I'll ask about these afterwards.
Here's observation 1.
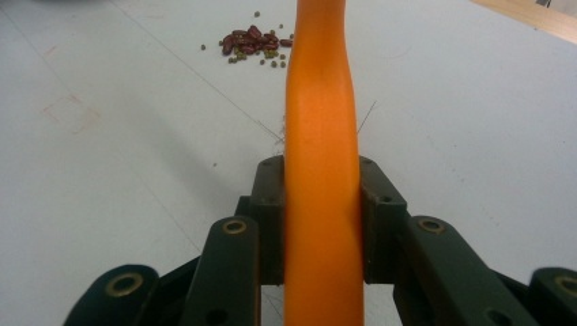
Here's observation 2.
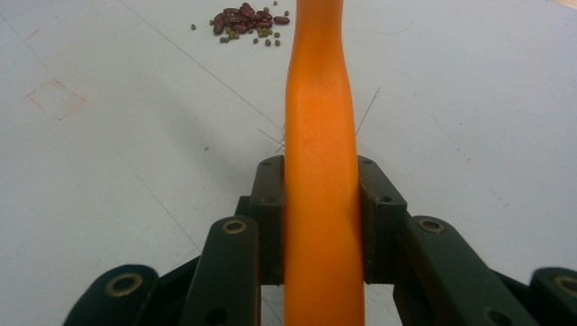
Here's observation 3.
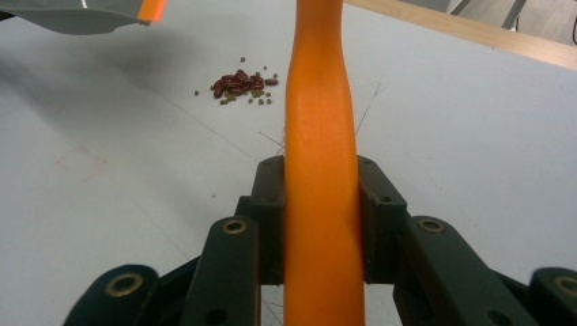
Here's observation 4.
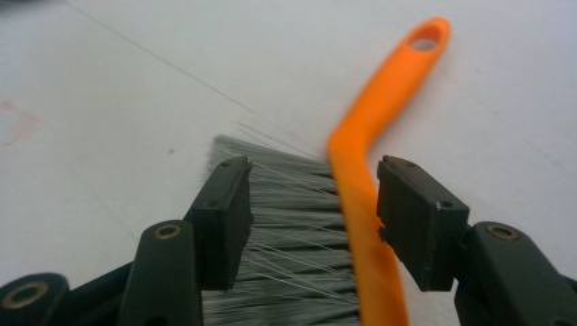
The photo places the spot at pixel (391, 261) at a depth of 101 mm.
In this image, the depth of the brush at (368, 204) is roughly 120 mm.
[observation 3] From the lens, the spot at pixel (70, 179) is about 251 mm away.
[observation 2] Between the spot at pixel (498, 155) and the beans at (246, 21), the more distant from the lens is the beans at (246, 21).
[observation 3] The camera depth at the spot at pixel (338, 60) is 103 mm.
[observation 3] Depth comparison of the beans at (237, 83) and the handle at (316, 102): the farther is the beans.
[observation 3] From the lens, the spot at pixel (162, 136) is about 279 mm away.
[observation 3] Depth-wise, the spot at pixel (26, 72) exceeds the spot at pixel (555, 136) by 96 mm.
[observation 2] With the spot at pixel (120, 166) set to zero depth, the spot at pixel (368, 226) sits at -118 mm.
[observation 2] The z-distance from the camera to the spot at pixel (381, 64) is 246 mm.
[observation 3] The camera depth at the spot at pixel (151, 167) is 256 mm.
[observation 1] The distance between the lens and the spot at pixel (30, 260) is 176 mm.
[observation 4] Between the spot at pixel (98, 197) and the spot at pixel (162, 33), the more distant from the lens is the spot at pixel (162, 33).
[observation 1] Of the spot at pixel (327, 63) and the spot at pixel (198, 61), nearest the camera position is the spot at pixel (327, 63).
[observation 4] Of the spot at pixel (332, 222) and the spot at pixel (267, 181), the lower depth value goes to the spot at pixel (332, 222).
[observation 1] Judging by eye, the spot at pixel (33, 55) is 274 mm from the camera.
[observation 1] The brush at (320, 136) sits 89 mm from the camera.
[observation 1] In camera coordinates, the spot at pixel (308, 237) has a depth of 81 mm.
